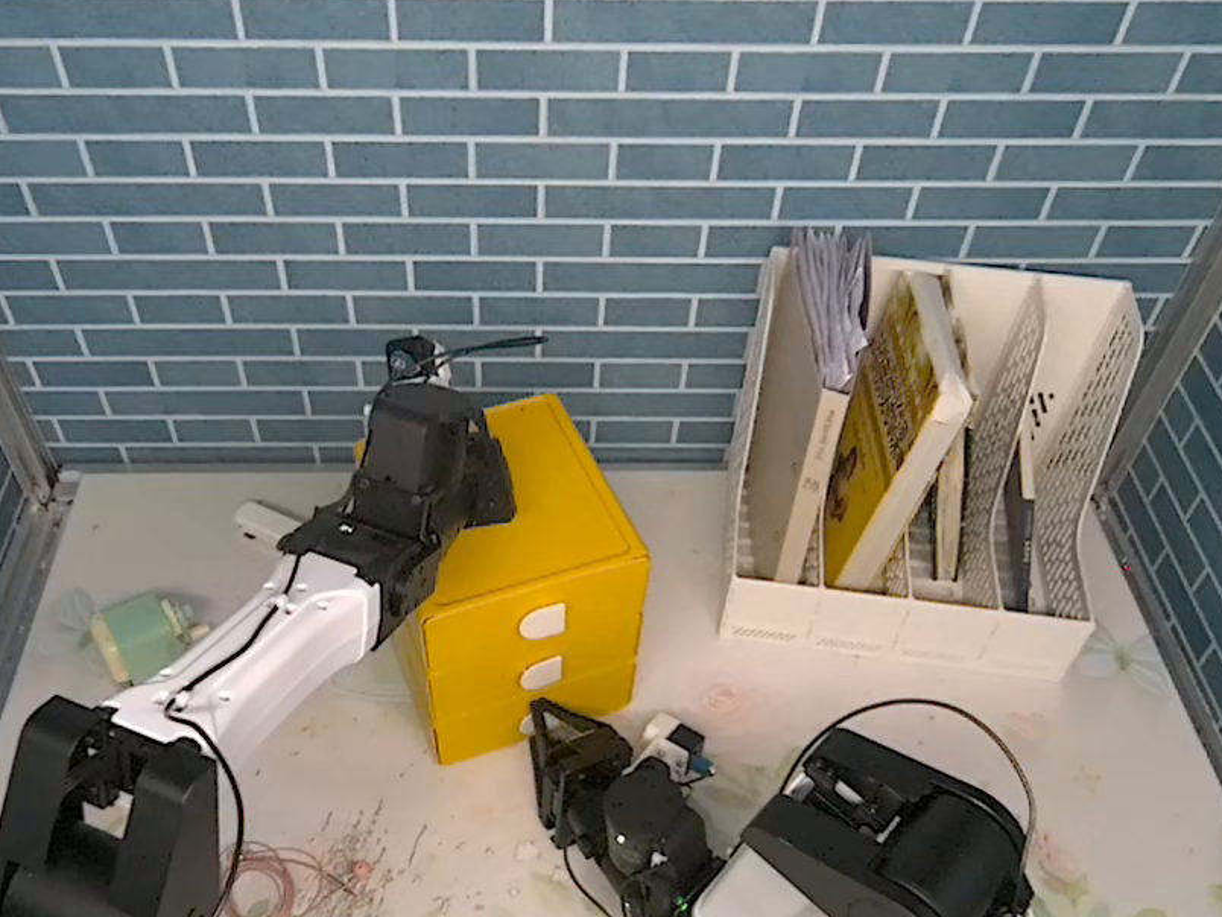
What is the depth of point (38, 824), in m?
0.510
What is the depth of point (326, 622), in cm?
62.3
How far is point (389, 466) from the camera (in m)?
0.708
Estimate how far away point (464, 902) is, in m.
0.923
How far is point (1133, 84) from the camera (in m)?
0.937
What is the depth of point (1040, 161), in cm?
99.8
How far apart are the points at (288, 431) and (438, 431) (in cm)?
57.3
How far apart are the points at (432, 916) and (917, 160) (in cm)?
77.2
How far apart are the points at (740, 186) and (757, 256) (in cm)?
7.3
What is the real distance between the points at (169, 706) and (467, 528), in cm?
34.0
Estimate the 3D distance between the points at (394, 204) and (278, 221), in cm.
11.0
